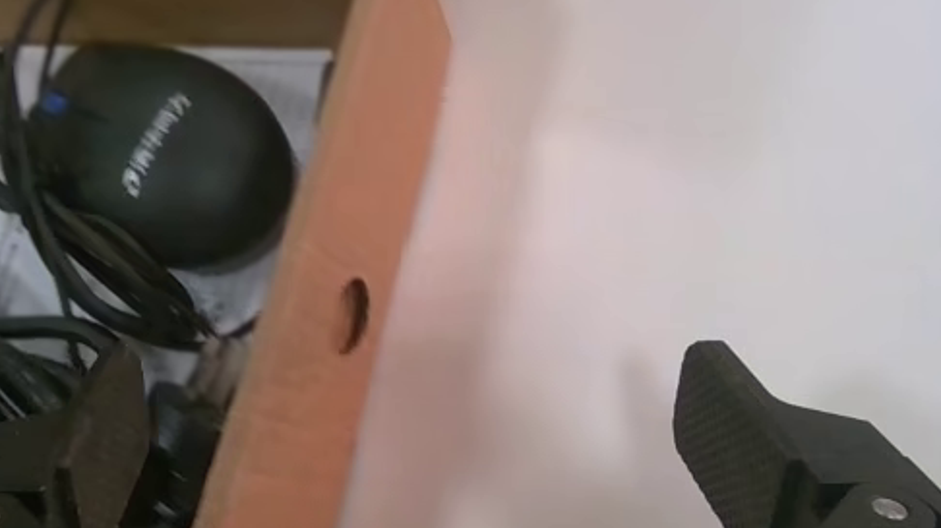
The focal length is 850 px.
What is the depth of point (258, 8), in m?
0.247
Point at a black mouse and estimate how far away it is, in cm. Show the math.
Pixel: (163, 149)
Edge pixels: (120, 226), (219, 66)
Size in the image = √((219 − 120)² + (226 − 66)²) = 188 px
Physical size ≈ 5.2 cm
Depth = focal length × physical size / size in the image = 850 × 5.2 / 188 = 23.5 cm
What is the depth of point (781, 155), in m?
0.201
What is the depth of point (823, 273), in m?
0.192
